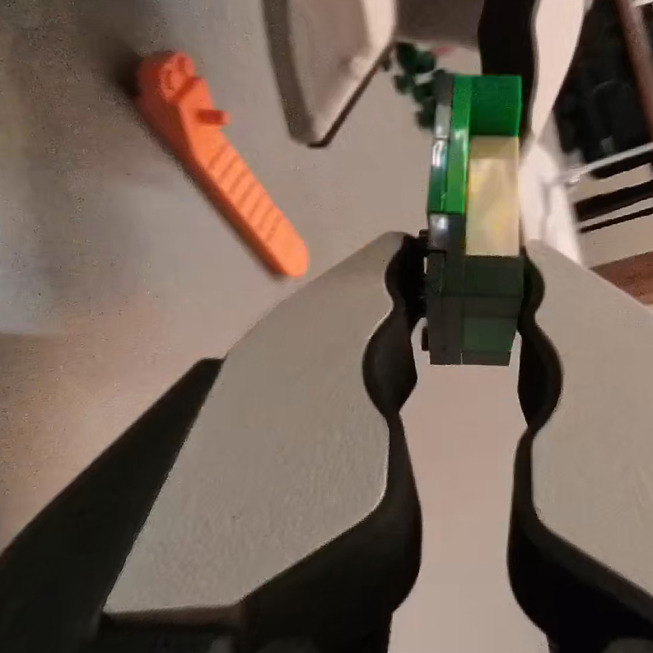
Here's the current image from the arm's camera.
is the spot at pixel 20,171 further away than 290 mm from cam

no

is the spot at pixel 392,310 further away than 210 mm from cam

no

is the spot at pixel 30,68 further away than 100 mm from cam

yes

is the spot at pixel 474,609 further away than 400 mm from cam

no

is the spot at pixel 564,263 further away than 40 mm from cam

yes

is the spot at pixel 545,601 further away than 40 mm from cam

yes

